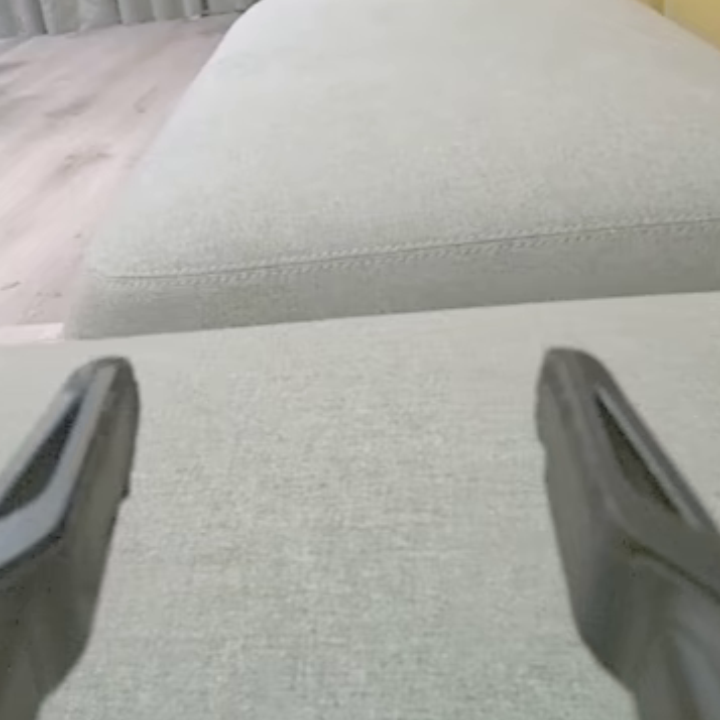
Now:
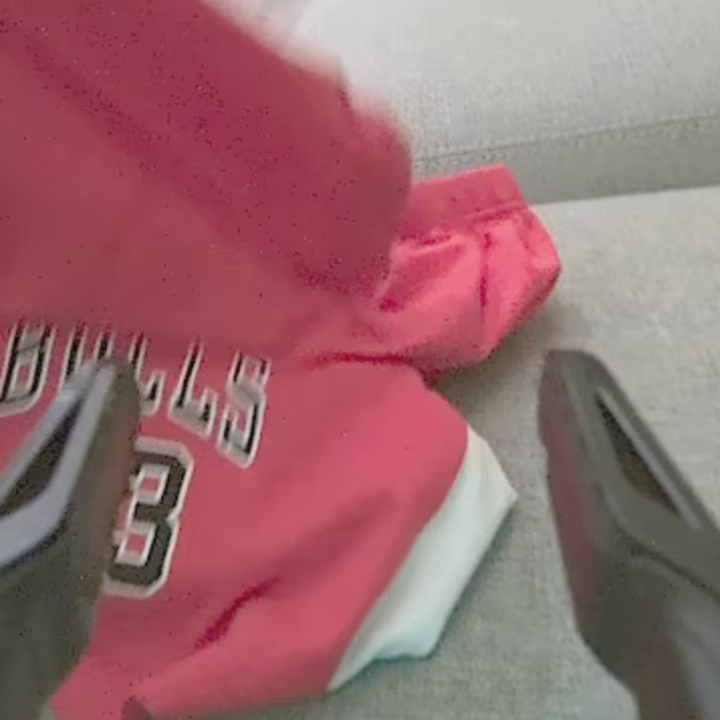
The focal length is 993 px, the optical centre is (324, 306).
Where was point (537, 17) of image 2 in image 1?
[376, 138]
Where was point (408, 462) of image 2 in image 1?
moved
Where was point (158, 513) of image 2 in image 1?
out of view
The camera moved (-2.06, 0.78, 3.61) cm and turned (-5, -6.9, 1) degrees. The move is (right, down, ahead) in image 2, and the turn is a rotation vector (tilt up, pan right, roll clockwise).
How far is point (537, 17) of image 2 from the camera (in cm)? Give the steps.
In image 1: (376, 138)
Lens distortion: small
Corrected for the turn = (376, 138) rotated by (5, 6.9, -1) degrees = (496, 42)
Parallax in x = 496 - 537 = -41 px
Pixels from centre = 496 - 324 = 172 px
Depth = (focal length * move right - pixels from centre * move ahead) / parallax = (993 * (-2.06) - 172 * 3.61) / (-41) = (-2045.58 - 620.92) / (-41) = -2666.5 / (-41) = 65.0 cm
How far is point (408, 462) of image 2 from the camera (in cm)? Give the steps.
In image 1: it moved, so can't triangulate
Estimated depth: about 21.5 cm
